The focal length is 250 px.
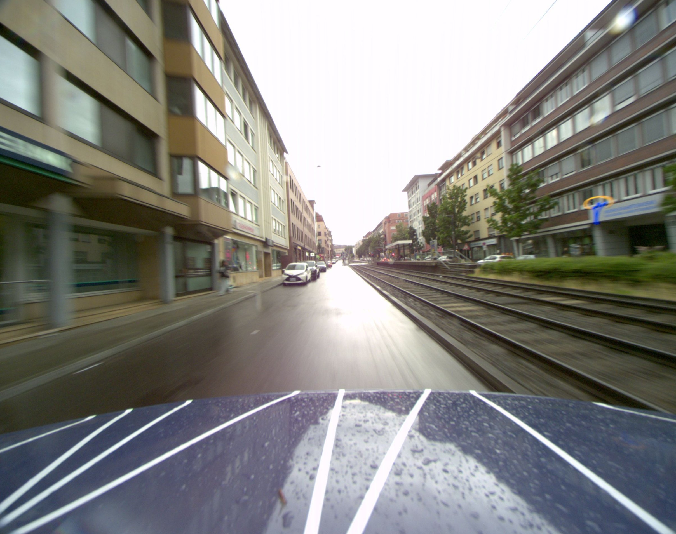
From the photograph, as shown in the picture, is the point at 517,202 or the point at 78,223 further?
the point at 517,202

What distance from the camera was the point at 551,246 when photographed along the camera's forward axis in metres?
23.9

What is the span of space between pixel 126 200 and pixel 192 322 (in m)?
3.53

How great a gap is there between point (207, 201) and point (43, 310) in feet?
19.3

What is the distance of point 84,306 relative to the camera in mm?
7373

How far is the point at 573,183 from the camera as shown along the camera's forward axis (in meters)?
21.4

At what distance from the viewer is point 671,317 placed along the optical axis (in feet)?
18.0

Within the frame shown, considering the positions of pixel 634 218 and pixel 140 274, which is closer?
pixel 140 274

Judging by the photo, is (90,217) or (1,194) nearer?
(1,194)

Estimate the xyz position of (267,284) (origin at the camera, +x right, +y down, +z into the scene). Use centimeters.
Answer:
(-478, 116, 1749)

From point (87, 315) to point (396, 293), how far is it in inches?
425

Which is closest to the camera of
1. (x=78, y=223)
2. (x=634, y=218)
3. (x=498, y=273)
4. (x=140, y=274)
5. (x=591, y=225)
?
(x=78, y=223)

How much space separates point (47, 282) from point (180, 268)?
15.5 feet

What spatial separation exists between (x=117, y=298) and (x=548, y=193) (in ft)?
97.9

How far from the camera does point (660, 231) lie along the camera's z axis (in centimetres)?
2203

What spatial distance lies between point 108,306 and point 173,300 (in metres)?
1.94

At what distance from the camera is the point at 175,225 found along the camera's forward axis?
8.83 metres

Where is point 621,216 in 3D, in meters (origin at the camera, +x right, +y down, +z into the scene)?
(19.53, -3.45, 17.15)

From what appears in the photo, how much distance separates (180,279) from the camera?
10336mm

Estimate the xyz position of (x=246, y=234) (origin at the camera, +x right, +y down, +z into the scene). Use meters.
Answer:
(-5.98, -2.13, 16.71)

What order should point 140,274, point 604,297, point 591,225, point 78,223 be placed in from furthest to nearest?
point 591,225
point 140,274
point 604,297
point 78,223

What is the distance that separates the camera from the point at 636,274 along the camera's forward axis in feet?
25.2

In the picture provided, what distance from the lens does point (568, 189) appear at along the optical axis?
70.3ft
